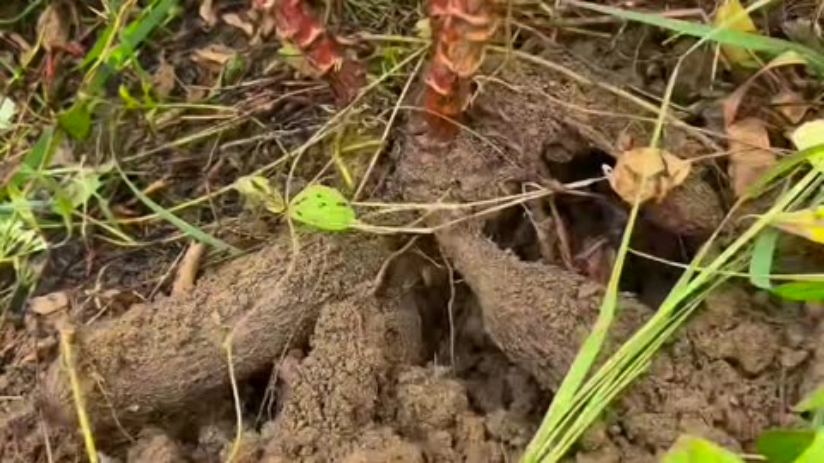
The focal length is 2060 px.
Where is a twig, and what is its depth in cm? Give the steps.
Location: (187, 268)
Endpoints: (177, 294), (199, 242)
Apparent size = √((199 - 177)² + (294 - 242)²) = 56 px
Actual size ≈ 2.6 cm
Distance from the camera = focal length · actual size / apparent size = 2060 · 2.6 / 56 = 95.6 cm
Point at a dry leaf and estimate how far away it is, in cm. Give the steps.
Location: (648, 174)
Endpoints: (610, 180), (689, 167)
Apparent size = √((689 - 610)² + (180 - 167)²) = 80 px
Actual size ≈ 3.4 cm
Distance from the camera = focal length · actual size / apparent size = 2060 · 3.4 / 80 = 87.5 cm
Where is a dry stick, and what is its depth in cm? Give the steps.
Location: (388, 126)
Endpoints: (354, 199), (424, 48)
Apparent size = √((424 - 354)² + (199 - 48)²) = 166 px
Actual size ≈ 7.7 cm
Distance from the camera = focal length · actual size / apparent size = 2060 · 7.7 / 166 = 95.6 cm
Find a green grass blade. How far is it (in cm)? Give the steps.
Location: (175, 218)
Endpoints: (115, 167), (239, 251)
Apparent size = √((239 - 115)² + (251 - 167)²) = 150 px
Actual size ≈ 7.0 cm
Distance from the camera = focal length · actual size / apparent size = 2060 · 7.0 / 150 = 96.1 cm
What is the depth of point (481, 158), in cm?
92.6
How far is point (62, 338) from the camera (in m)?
0.912
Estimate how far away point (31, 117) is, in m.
1.047
